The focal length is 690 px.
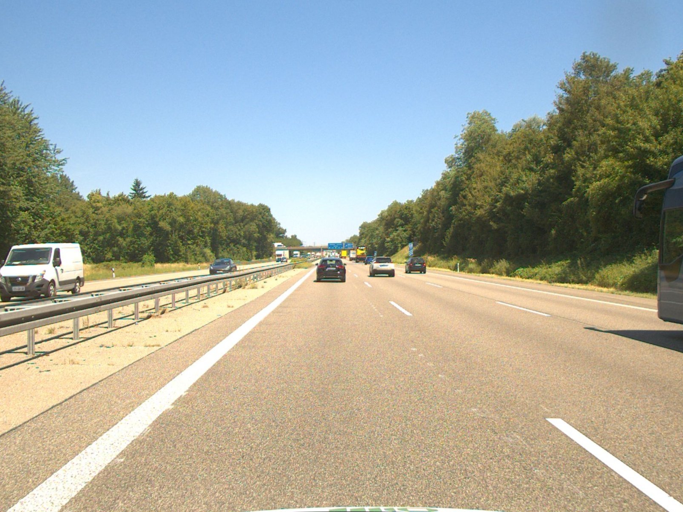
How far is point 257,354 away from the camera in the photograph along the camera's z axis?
11128 millimetres

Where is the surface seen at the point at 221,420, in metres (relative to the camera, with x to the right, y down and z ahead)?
(-1.15, 1.50, 6.62)

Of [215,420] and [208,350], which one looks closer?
[215,420]

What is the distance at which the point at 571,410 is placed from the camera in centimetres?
717

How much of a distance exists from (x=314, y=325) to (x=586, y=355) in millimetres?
6613

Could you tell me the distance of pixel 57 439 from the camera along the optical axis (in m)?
5.94

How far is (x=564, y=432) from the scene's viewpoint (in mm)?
6218

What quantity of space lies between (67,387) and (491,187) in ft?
232

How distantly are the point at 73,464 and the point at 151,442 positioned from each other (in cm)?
76

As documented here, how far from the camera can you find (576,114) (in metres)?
56.4

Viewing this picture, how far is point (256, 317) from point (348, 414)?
37.2 feet

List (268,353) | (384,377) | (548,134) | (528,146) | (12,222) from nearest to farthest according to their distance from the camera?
(384,377)
(268,353)
(12,222)
(548,134)
(528,146)

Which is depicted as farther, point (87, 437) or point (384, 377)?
point (384, 377)

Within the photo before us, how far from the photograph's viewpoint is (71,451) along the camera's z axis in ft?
18.4

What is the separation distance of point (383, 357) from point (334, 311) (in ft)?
30.9

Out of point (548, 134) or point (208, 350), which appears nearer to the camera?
point (208, 350)

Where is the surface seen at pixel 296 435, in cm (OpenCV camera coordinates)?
(-40, 151, 610)

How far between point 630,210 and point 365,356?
3192 centimetres

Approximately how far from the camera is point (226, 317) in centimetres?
1811

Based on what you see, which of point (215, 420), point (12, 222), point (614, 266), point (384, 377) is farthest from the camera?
point (12, 222)

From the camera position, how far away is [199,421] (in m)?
6.62

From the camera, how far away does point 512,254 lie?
6498 cm

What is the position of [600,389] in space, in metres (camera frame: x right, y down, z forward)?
(3.15, 1.54, 8.35)
